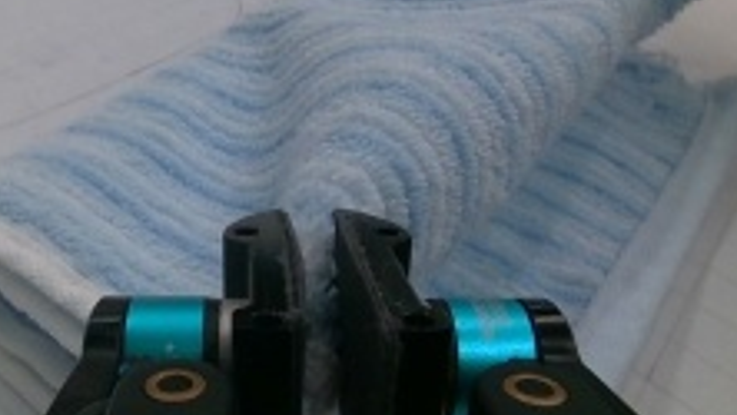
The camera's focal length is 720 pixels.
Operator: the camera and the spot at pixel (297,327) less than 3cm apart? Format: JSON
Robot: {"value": false}
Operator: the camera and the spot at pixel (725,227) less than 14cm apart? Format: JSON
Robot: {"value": false}
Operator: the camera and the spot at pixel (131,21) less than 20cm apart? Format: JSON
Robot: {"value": false}
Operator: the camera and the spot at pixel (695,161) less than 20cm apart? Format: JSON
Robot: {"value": false}
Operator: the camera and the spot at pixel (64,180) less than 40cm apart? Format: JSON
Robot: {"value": true}
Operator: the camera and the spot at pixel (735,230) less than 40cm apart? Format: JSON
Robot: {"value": true}
